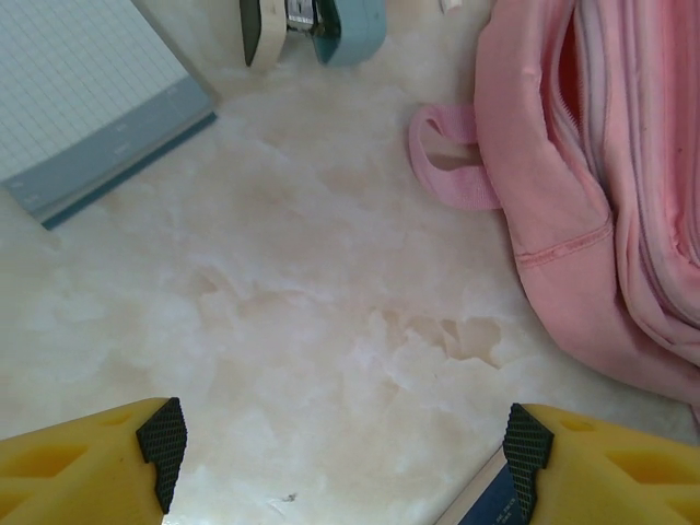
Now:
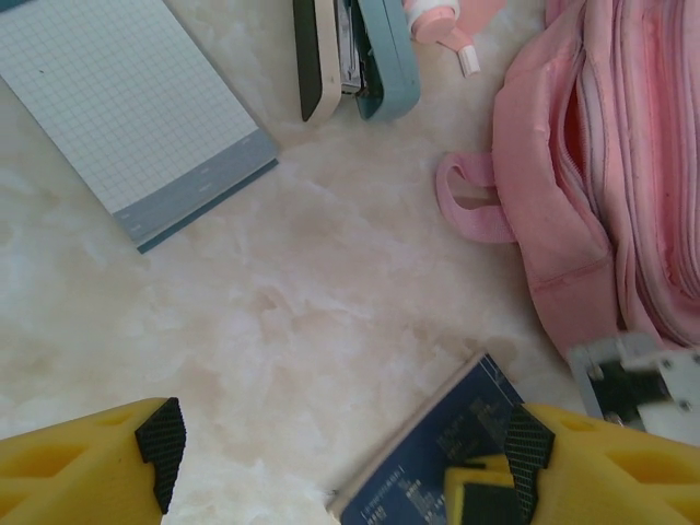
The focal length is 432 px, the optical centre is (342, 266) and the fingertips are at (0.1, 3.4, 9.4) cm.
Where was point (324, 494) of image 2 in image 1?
[279, 500]
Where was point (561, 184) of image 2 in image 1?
[554, 138]
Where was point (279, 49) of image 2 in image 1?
out of view
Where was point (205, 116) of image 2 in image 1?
[120, 60]
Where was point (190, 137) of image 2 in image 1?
[102, 86]
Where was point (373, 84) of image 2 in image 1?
[332, 20]
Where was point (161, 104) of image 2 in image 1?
[63, 45]
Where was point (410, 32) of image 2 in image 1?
out of view
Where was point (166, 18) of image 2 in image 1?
out of view
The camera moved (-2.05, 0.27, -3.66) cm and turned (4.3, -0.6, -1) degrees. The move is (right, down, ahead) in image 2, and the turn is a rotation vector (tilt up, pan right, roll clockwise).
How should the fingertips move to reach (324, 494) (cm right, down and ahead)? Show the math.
Match in image 1: (279, 500)
Lens distortion: small
Corrected for the turn = (279, 500) rotated by (-4.3, 0.6, 1) degrees = (276, 542)
Disparity in x = 276 − 324 = -48 px
Pixels from centre = 276 − 342 = -66 px
Depth = (focal length × move right − pixels from centre × move ahead) / disparity = (432 × (-2.05) − (-66) × (-3.66)) / (-48) = (-885.6 − 241.56) / (-48) = -1127.16 / (-48) = 23.5 cm
Right of the camera ≈ -1.0 cm
Down from the camera ≈ 12.6 cm
From the fingertips = (right, down, depth) − fingertips = (-1.0, 12.6, 23.5) − (0.1, 3.4, 9.4) = (-1.1, 9.2, 14.1) cm
Between the fingers? no
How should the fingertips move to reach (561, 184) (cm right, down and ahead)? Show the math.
Match in image 1: (554, 138)
Lens distortion: small
Corrected for the turn = (554, 138) rotated by (-4.3, 0.6, 1) degrees = (557, 176)
Disparity in y = 176 − 184 = -8 px, too small to triangulate
Estimated depth ≈ 24.6 cm
Right of the camera = (x − centre x) × depth / focal length = (561 − 342) × 24.6 / 432 = 12.5 cm
Down from the camera = (y − centre y) × depth / focal length = (184 − 266) × 24.6 / 432 = -4.7 cm
From the fingertips = (right, down, depth) − fingertips = (12.5, -4.7, 24.6) − (0.1, 3.4, 9.4) = (12.4, -8.1, 15.2) cm
Between the fingers? no
